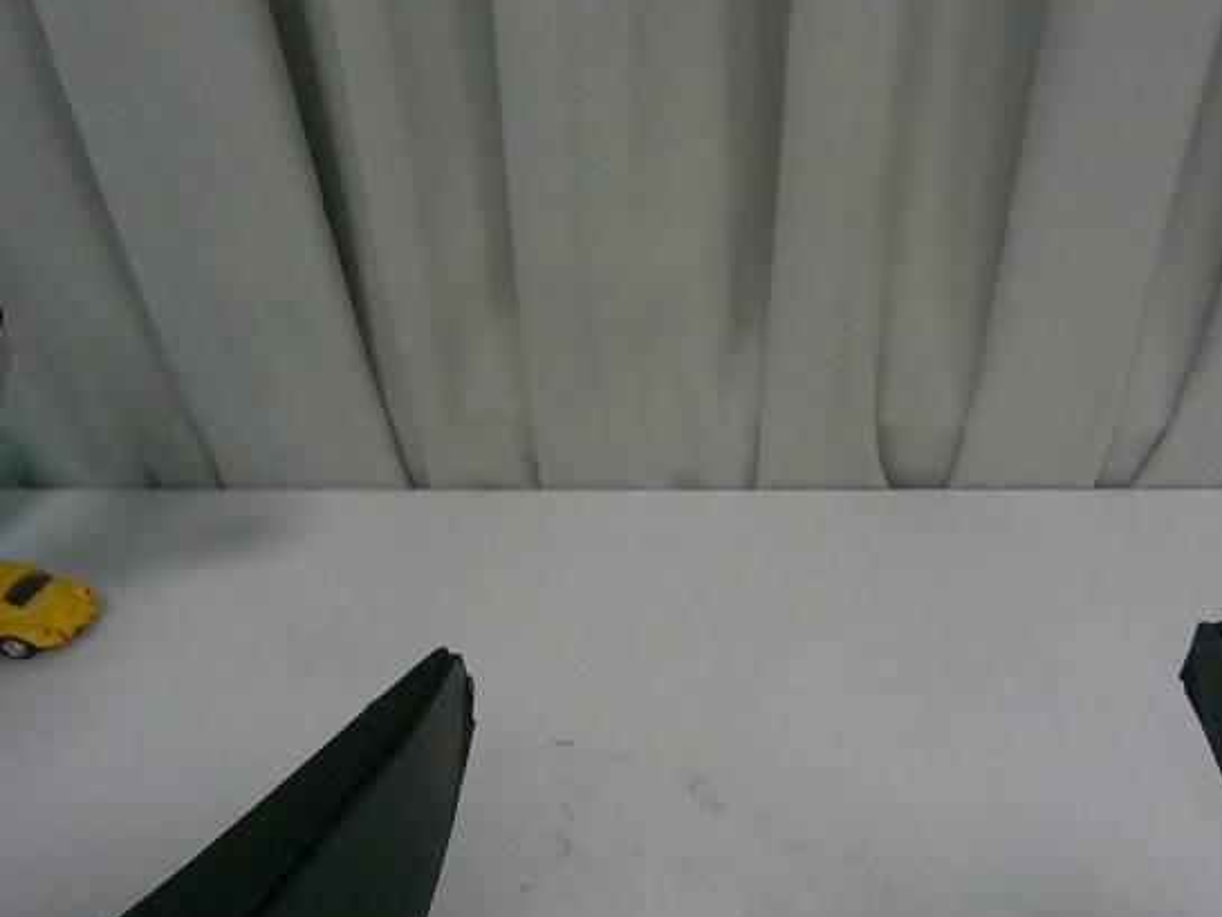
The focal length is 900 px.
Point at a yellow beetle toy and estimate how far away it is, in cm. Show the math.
Position in the image: (43, 604)
Edges: (49, 572), (49, 651)
Size in the image = 651 - 572 = 79 px
Real size ~ 4.2 cm
Distance = focal length * real size / size in the image = 900 * 4.2 / 79 = 47.8 cm
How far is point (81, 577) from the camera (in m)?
0.534
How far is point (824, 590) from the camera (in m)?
0.519
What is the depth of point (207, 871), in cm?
7.0
